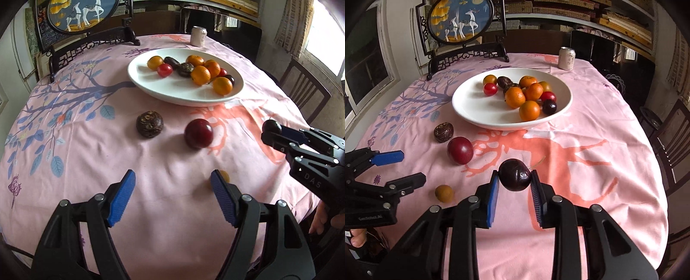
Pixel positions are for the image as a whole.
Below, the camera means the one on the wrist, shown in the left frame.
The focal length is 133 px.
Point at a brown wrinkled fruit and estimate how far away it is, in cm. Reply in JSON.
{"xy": [149, 123], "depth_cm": 17.4}
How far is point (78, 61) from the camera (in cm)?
35.6
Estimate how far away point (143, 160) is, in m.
0.164
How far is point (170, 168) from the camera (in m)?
0.160
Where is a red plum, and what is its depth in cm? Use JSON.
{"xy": [198, 134], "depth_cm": 16.0}
